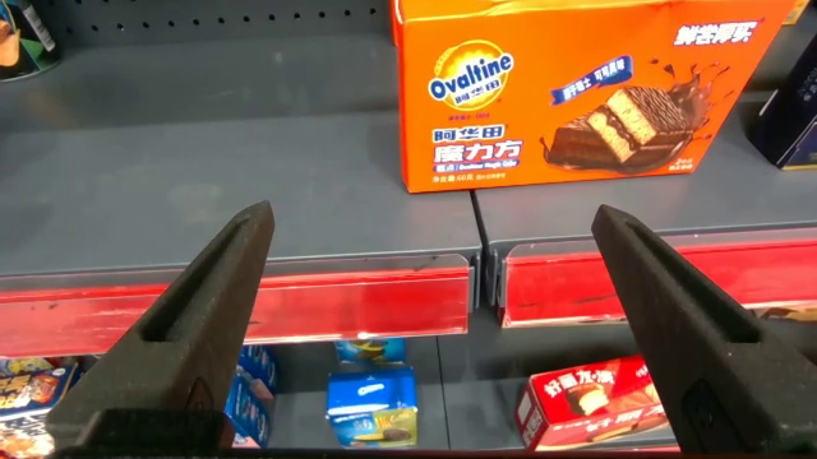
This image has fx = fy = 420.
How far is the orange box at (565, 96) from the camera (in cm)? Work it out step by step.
True span ≈ 17.3 cm
Edge pixels: (400, 96), (737, 96)
Span in the image = 737 - 400 = 337 px
Depth = focal length × true span / span in the image = 420 × 17.3 / 337 = 21.6 cm
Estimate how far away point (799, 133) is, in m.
0.24
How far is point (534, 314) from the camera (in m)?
0.23
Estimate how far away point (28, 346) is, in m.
0.23
